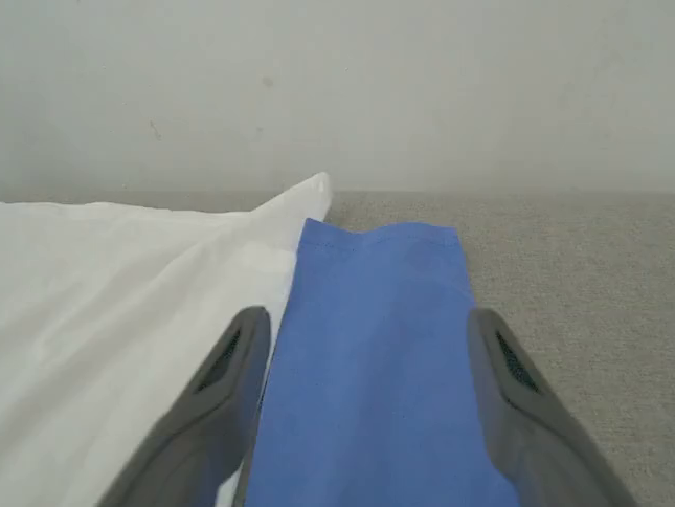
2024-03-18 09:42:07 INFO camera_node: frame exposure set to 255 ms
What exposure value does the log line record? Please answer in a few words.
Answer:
255 ms
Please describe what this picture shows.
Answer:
The picture shows a blue piece of fabric beside a white piece of fabric on a grayish woven surface, with a pale wall behind them and two gray gripper fingers in the foreground.
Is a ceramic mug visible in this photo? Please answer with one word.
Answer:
No
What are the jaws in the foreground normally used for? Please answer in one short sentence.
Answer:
They are normally used to grasp and hold objects.
Camera distance of point 478,137?
Answer:
Depth: 50.0cm.
From the pale wall at 375,19, how far is point 605,292?
Answer:
Straight line: 29.5cm.
the depth at point 605,292?
Answer:
About 28.6cm from the camera.
How far off is point 355,446 from whoever took this picture?
Answer:
I'd say 21.7cm.
